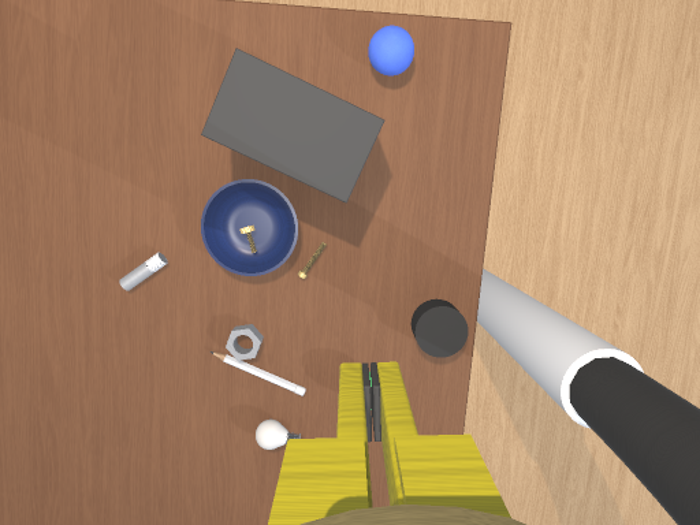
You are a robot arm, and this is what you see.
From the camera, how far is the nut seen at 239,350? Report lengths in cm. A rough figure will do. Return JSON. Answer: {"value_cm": 50}
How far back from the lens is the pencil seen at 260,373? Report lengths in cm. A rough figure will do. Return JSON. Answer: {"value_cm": 50}
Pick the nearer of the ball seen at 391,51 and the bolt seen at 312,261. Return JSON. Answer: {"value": "ball"}
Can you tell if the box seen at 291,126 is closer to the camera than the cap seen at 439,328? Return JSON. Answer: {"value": true}
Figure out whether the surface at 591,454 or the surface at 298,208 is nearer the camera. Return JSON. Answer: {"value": "surface at 298,208"}
